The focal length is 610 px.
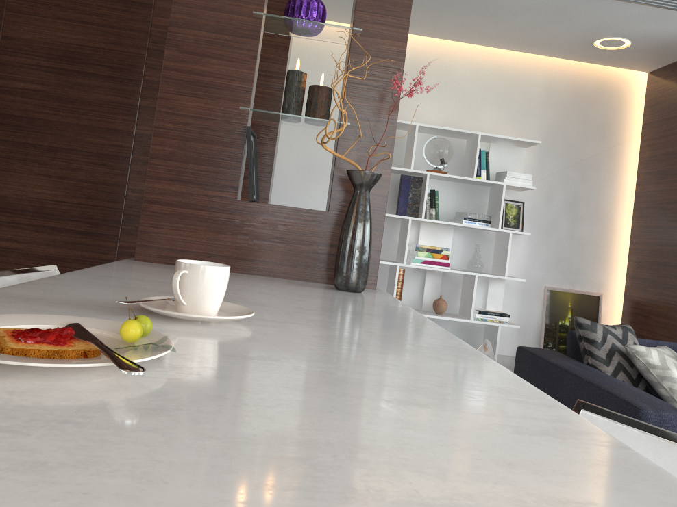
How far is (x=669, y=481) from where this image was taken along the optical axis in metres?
0.50

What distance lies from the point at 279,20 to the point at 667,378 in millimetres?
2054

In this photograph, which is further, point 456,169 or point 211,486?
point 456,169

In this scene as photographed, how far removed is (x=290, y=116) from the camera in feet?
5.90

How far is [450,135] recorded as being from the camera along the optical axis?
476 centimetres

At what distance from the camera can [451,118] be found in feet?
16.0

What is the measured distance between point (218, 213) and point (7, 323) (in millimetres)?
1138

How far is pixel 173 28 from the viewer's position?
5.80ft

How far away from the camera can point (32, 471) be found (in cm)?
37

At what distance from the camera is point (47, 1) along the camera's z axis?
114 inches

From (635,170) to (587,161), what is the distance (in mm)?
427

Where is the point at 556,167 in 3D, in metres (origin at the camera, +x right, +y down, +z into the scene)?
(1.81, -0.71, 4.97)

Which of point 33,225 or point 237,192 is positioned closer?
point 237,192

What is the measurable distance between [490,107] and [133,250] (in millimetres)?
3177

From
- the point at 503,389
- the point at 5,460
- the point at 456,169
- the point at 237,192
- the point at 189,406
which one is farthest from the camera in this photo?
the point at 456,169

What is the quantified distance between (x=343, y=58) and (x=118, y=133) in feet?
7.65

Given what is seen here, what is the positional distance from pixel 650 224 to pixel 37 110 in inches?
169

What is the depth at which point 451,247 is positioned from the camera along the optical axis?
16.0 ft

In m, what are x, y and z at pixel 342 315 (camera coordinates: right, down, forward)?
(0.01, 0.12, 1.20)

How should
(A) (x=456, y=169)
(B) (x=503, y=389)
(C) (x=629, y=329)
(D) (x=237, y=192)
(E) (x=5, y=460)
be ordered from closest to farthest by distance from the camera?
(E) (x=5, y=460) → (B) (x=503, y=389) → (D) (x=237, y=192) → (C) (x=629, y=329) → (A) (x=456, y=169)

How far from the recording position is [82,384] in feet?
1.80

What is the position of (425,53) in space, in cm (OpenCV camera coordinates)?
(71, -164, 482)

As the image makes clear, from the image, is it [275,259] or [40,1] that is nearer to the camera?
[275,259]
